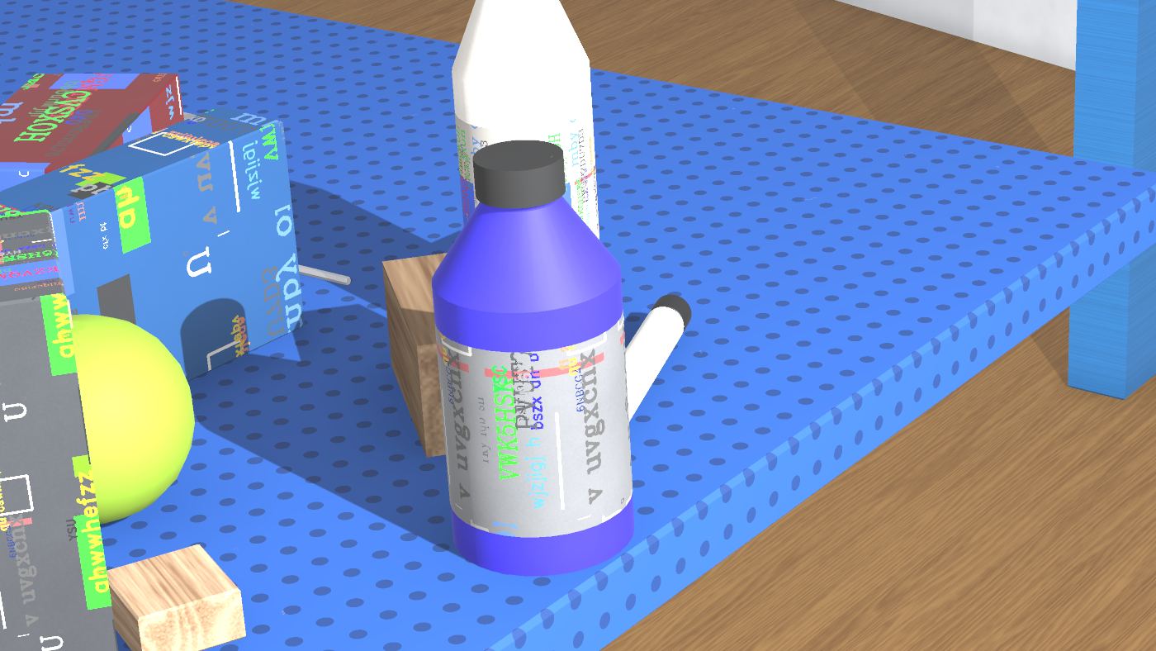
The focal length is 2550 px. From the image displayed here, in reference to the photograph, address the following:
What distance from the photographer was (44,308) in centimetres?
65.0

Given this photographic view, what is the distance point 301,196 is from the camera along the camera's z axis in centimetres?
121.9

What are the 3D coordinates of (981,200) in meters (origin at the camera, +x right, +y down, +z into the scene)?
(0.184, -0.057, 1.165)

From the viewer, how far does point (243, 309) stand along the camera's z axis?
1.045 meters

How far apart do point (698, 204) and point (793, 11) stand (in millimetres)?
3147

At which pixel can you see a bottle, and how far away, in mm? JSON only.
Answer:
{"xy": [532, 374], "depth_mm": 838}

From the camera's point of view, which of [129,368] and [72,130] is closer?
[129,368]

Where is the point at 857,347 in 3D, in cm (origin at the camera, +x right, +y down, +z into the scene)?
(11.2, 0.9, 102.5)

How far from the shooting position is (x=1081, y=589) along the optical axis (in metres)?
2.482

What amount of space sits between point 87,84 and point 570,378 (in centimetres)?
39.0

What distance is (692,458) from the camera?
94.3 cm

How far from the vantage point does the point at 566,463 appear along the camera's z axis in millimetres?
853

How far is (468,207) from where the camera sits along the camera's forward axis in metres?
1.010

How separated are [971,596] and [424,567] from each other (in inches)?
65.79

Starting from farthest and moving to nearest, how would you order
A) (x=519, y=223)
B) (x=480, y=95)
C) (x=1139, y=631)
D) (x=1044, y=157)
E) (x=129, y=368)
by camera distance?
(x=1139, y=631) > (x=1044, y=157) > (x=480, y=95) > (x=129, y=368) > (x=519, y=223)

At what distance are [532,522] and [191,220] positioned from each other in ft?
0.759

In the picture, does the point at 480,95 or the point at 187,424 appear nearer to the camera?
the point at 187,424

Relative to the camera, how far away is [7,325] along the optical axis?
64.9cm
